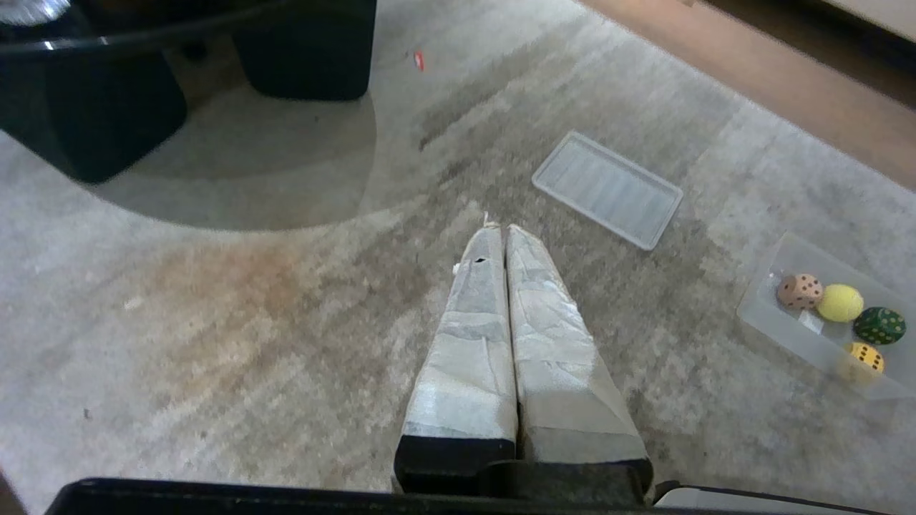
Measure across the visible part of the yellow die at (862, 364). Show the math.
True size ≈ 6.7 cm
Endpoints: (857, 384), (869, 344)
Apparent size = √((869 - 857)² + (384 - 344)²) = 42 px
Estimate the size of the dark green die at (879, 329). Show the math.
True size ≈ 6.4 cm
Endpoints: (877, 307), (881, 344)
Apparent size = √((881 - 877)² + (344 - 307)²) = 37 px
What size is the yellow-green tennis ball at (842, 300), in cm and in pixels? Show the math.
True size ≈ 6.6 cm
Endpoints: (834, 321), (849, 286)
Apparent size = √((849 - 834)² + (321 - 286)²) = 38 px
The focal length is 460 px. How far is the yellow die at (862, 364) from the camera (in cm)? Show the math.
Depth = focal length × true size / apparent size = 460 × 6.7 / 42 = 73.4 cm
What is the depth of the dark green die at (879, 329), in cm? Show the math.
Depth = focal length × true size / apparent size = 460 × 6.4 / 37 = 79.6 cm
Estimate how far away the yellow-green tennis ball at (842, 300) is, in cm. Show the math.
Depth = focal length × true size / apparent size = 460 × 6.6 / 38 = 79.9 cm
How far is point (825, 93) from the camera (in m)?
1.183
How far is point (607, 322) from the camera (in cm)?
79.0
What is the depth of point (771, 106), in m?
1.131
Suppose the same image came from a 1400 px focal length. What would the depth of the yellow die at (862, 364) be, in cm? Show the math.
Depth = focal length × true size / apparent size = 1400 × 6.7 / 42 = 223.3 cm
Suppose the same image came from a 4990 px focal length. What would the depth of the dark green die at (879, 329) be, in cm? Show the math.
Depth = focal length × true size / apparent size = 4990 × 6.4 / 37 = 863.1 cm
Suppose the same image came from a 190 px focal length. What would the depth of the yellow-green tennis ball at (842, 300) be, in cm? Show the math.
Depth = focal length × true size / apparent size = 190 × 6.6 / 38 = 33.0 cm
